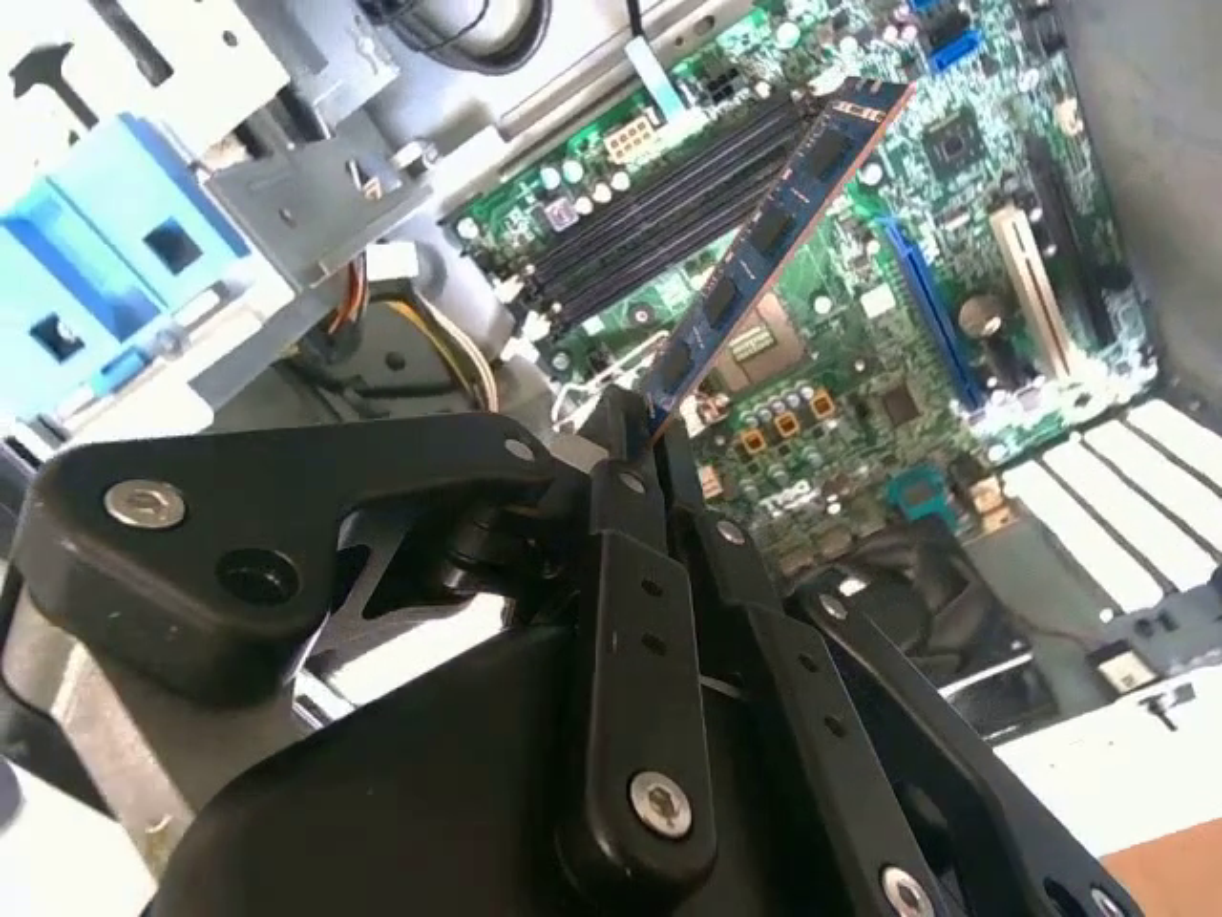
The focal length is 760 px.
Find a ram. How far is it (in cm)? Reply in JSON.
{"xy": [785, 209], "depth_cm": 14.2}
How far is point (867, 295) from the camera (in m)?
0.340
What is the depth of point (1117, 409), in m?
0.365
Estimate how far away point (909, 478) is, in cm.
38.1
